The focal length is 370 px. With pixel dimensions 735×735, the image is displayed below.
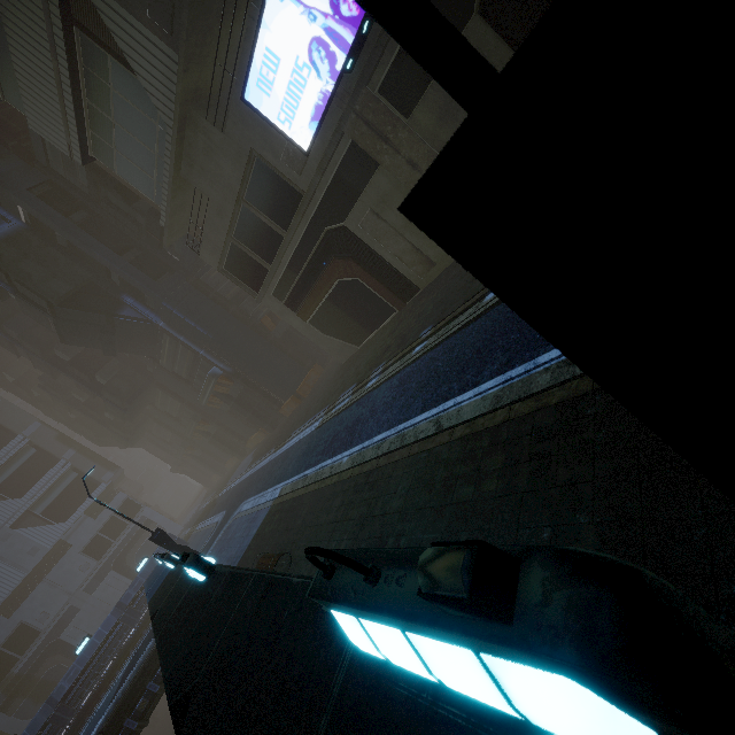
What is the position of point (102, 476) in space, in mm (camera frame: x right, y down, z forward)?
(-38852, 15928, 53938)

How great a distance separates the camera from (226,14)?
13031 mm

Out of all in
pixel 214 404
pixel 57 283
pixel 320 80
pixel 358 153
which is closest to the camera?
pixel 320 80

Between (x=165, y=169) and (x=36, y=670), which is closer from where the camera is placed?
(x=165, y=169)

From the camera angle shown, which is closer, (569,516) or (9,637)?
(569,516)

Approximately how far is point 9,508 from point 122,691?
4505 centimetres

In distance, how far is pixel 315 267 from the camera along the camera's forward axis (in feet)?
58.6

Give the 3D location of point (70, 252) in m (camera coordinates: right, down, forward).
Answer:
(-21.12, -8.21, 26.14)

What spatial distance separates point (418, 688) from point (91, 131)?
25217 millimetres

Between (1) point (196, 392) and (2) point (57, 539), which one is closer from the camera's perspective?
(1) point (196, 392)

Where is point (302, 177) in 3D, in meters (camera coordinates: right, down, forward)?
(-2.59, -7.58, 14.66)

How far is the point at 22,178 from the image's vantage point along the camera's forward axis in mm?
24391

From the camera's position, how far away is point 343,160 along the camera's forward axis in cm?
1361

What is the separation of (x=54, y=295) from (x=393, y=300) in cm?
2342

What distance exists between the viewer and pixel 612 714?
0.66m

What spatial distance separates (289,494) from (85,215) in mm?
25967

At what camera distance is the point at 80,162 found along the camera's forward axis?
19141 millimetres

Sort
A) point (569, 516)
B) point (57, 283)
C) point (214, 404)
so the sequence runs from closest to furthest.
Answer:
point (569, 516) < point (57, 283) < point (214, 404)

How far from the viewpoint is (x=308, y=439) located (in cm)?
1688

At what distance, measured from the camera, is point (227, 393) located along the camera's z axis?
30.6 m

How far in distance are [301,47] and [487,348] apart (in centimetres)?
1120

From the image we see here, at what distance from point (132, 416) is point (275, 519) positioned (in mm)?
34068

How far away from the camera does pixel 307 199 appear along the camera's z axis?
15172 millimetres
